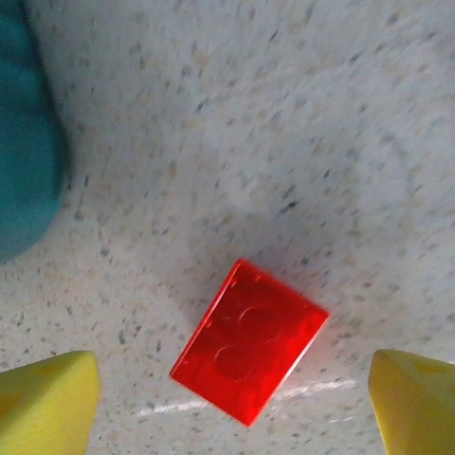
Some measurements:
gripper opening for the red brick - 3.2 cm
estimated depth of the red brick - 11.5 cm
